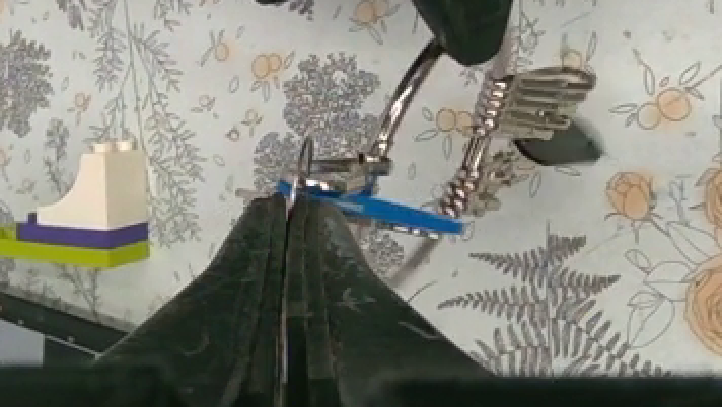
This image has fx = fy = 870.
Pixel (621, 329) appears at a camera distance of 35.8 centimetres.
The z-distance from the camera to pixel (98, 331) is 44.9 centimetres.
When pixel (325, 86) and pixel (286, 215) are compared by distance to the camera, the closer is pixel (286, 215).
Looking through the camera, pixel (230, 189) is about 42.9 centimetres away.
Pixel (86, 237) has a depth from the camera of 43.2 centimetres.
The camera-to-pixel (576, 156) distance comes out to 35.3 centimetres.
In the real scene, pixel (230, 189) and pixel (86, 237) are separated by 7.7 centimetres, point to point.
